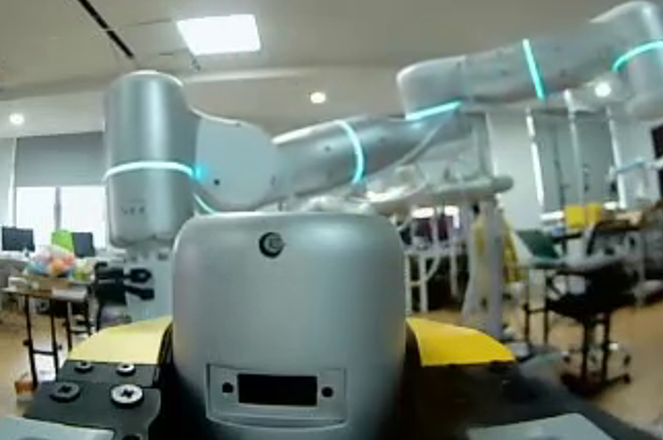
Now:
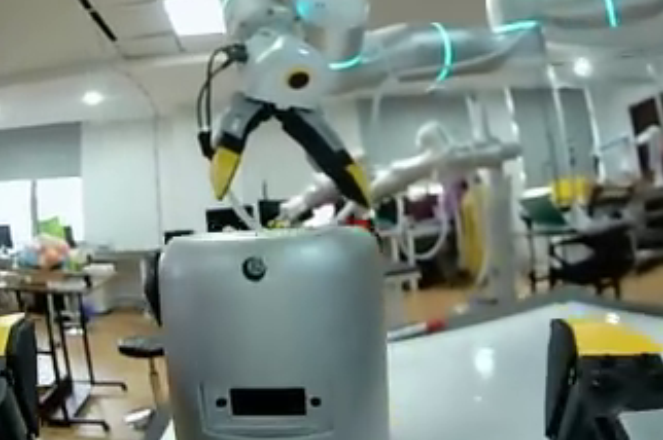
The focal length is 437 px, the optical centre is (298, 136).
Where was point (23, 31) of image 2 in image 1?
[44, 47]
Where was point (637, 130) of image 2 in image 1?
[657, 154]
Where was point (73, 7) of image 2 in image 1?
[89, 26]
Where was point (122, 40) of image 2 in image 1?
[139, 57]
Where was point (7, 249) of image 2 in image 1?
[29, 252]
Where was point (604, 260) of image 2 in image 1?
[599, 293]
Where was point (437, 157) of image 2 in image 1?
[413, 192]
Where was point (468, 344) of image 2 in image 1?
hidden
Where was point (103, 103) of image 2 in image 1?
hidden
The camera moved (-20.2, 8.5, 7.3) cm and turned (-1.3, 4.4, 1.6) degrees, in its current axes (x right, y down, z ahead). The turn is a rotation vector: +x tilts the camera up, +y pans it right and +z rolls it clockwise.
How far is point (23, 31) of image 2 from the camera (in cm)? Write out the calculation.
Same point in image 1: (44, 47)
Lens distortion: too large to triangulate
Depth ≈ 296.8 cm
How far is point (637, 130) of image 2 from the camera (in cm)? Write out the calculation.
Same point in image 1: (657, 154)
Lens distortion: too large to triangulate
Depth ≈ 425.0 cm
